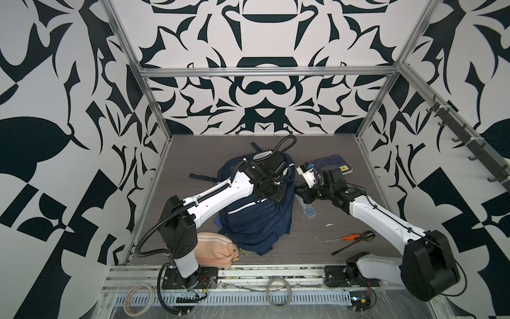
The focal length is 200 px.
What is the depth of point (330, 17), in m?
0.804
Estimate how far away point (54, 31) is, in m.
0.562
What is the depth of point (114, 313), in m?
0.691
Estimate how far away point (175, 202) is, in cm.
45.9
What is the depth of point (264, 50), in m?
0.900
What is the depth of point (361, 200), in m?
0.585
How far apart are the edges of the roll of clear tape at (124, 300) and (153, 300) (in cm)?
10.1
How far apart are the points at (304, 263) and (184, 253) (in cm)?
50.8
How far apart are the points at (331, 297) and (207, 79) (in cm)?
106.0
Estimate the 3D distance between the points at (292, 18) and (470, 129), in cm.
72.1
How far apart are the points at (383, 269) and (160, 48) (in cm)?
115.2
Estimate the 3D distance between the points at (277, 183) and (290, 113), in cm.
59.0
